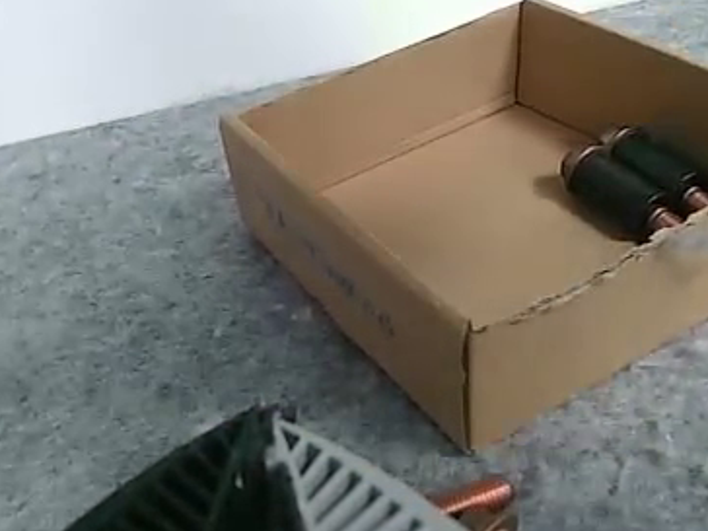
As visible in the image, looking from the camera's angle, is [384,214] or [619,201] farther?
[384,214]

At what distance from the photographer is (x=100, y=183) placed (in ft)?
1.275

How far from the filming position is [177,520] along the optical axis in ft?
0.350

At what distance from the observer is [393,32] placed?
0.455 metres

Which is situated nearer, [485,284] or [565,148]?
[485,284]

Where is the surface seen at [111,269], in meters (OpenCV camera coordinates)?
(-0.094, 0.001, 0.339)

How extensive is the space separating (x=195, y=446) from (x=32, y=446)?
16.7 centimetres

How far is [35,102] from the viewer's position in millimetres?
420

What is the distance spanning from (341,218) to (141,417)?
0.090 meters

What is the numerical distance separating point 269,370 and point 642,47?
186mm

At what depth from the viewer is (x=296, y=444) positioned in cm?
12.8

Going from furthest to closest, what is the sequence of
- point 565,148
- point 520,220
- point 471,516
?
point 565,148 > point 520,220 > point 471,516

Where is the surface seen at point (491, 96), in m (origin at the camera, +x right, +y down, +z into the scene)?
(0.060, -0.075, 0.394)

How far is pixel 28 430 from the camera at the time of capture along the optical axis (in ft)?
0.899

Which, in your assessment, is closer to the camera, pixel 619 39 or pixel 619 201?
pixel 619 201

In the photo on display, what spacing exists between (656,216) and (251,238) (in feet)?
0.489

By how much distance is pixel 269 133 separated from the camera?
1.092 ft

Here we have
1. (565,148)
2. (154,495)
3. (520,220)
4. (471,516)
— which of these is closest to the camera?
(154,495)

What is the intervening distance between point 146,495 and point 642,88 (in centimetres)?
28.9

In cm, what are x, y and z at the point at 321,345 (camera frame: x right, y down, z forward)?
(-1.1, 2.7, 29.4)

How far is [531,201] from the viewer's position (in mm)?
346

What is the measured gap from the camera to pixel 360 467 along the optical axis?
12.0cm

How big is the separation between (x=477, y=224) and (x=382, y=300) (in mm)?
93
